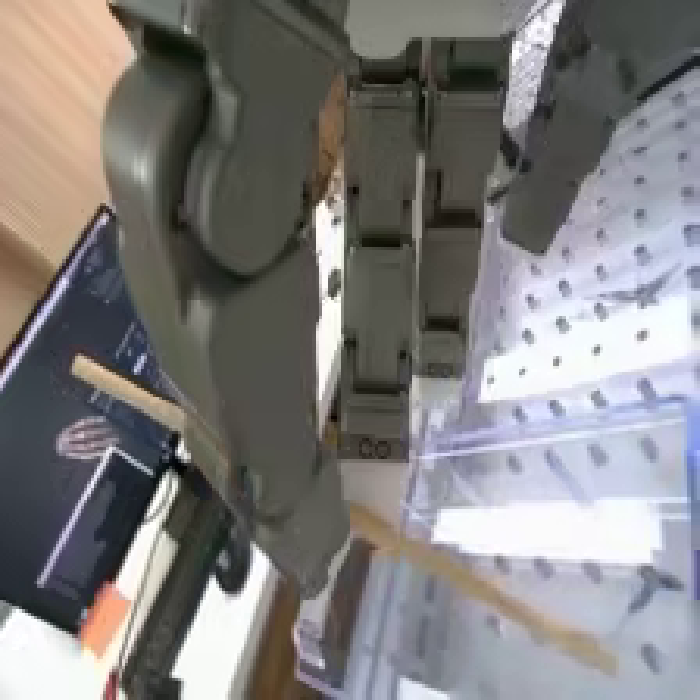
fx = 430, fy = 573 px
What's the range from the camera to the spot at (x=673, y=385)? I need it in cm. It's roughly 21.1 cm from the lens.
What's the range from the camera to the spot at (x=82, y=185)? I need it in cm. It's roughly 229.4 cm from the lens.
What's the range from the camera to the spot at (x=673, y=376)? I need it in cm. It's roughly 21.3 cm from the lens.
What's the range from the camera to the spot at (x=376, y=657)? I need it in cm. It's roughly 26.3 cm from the lens.
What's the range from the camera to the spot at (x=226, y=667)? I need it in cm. It's roughly 53.0 cm from the lens.
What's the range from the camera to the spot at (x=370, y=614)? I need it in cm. It's roughly 27.7 cm from the lens.
